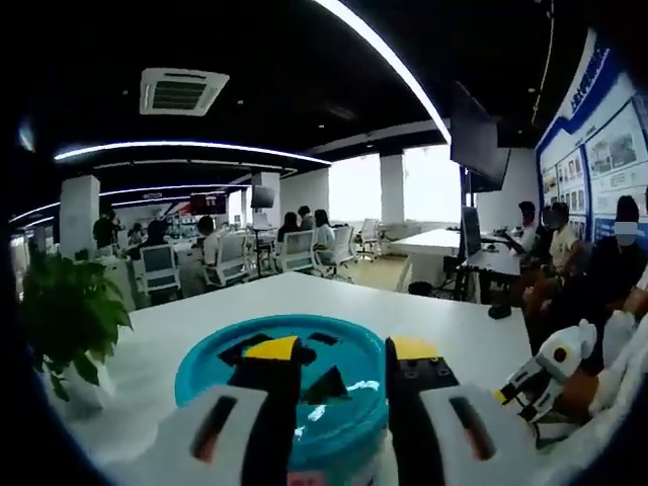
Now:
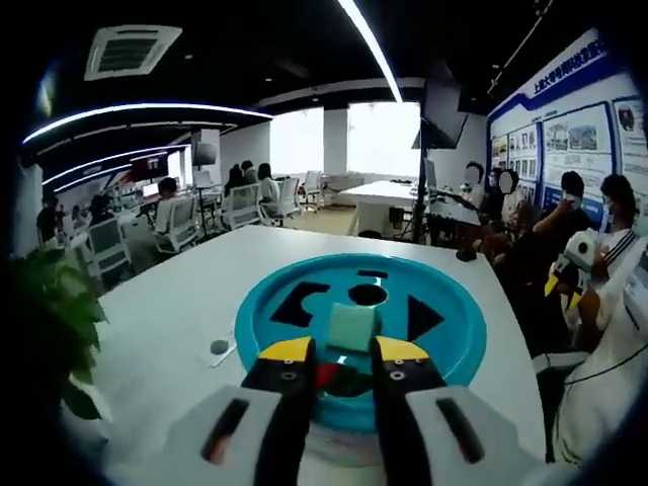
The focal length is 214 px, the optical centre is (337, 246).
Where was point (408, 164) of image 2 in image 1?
hidden
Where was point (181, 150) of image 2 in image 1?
[243, 189]
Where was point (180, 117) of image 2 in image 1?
[240, 159]
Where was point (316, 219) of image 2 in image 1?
[371, 268]
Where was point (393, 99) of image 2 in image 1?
[444, 141]
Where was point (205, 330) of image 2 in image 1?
hidden
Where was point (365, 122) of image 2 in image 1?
[419, 167]
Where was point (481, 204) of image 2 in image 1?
[533, 247]
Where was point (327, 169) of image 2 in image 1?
[385, 217]
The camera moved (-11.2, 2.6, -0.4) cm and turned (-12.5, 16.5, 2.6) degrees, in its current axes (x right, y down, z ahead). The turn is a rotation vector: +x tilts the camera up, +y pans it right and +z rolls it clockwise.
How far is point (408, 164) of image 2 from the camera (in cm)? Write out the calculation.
Same point in image 1: hidden, so can't triangulate
Depth by eye ≈ 421.2 cm
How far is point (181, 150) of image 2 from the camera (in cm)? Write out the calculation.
Same point in image 1: (243, 189)
Lens distortion: too large to triangulate
Depth by eye ≈ 435.3 cm
